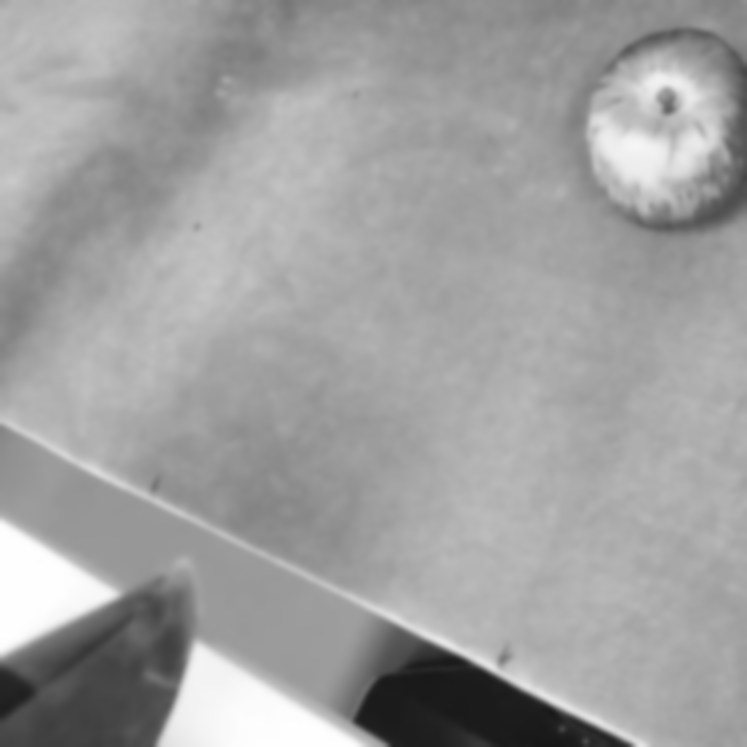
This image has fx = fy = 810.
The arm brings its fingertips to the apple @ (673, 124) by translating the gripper 0.07 metres right, 0.07 metres up and 0.22 metres forward.
